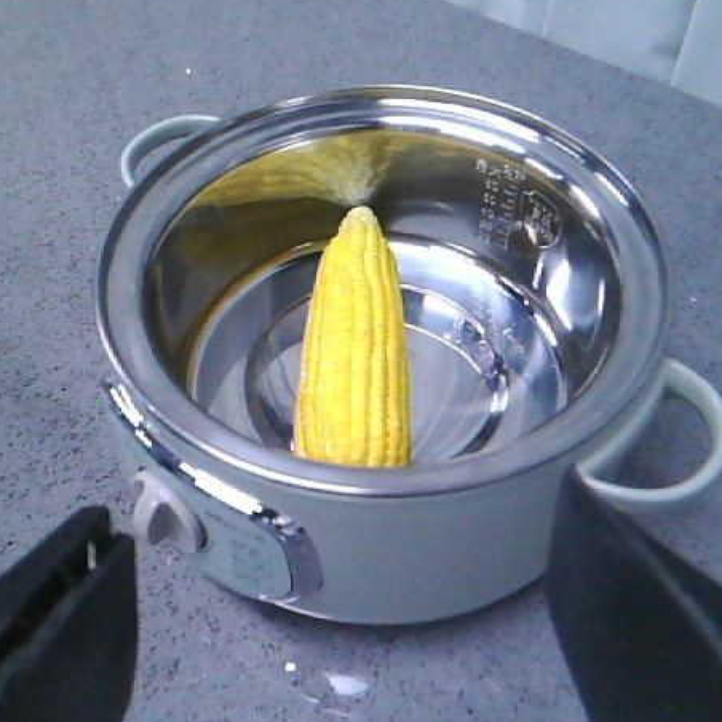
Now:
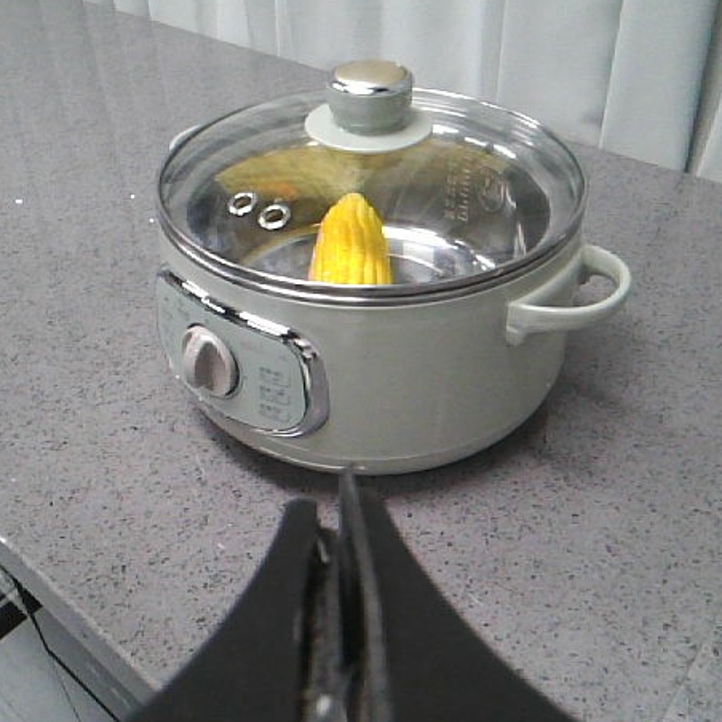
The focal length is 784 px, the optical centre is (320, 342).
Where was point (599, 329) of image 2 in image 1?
hidden
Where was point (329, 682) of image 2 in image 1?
on the gripper
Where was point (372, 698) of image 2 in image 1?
on the gripper
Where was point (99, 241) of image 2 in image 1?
[56, 230]
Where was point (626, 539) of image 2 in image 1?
hidden
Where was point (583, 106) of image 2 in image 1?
[656, 31]
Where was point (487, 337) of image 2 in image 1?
[534, 512]
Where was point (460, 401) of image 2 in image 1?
[493, 570]
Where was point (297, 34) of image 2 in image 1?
out of view
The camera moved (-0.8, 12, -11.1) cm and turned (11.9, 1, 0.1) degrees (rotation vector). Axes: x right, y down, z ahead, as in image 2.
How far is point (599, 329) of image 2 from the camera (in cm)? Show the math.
Same point in image 1: hidden, so can't triangulate
Estimated depth ~ 55.0 cm
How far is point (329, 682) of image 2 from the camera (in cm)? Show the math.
Same point in image 1: it moves with the camera, so can't triangulate
Estimated depth ~ 9.2 cm
